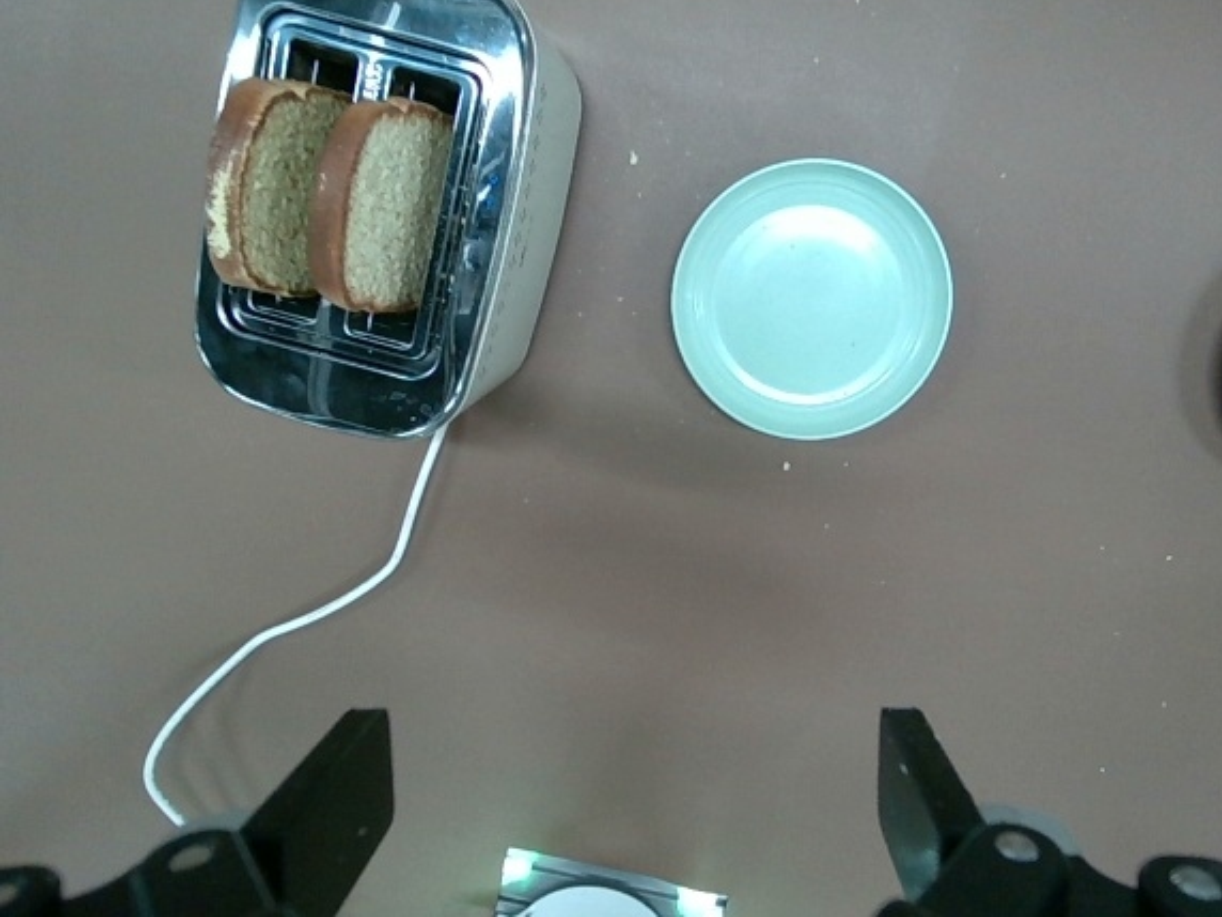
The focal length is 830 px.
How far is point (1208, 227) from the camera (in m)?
0.591
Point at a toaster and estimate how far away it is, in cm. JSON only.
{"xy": [368, 18], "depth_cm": 39.9}
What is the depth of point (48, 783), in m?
0.705
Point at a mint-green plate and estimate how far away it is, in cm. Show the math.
Pixel: (815, 287)
Endpoints: (811, 159), (811, 439)
Apparent span = 439 - 159 = 280 px
Actual span ≈ 19.8 cm
Depth = focal length * actual span / apparent span = 830 * 19.8 / 280 = 58.7 cm
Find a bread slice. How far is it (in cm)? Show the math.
Pixel: (272, 131)
Endpoints: (248, 287), (288, 81)
Apparent span = sqrt((288 - 248)^2 + (287 - 81)^2) = 210 px
Actual span ≈ 9.9 cm
Depth = focal length * actual span / apparent span = 830 * 9.9 / 210 = 39.1 cm
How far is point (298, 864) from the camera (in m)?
0.115
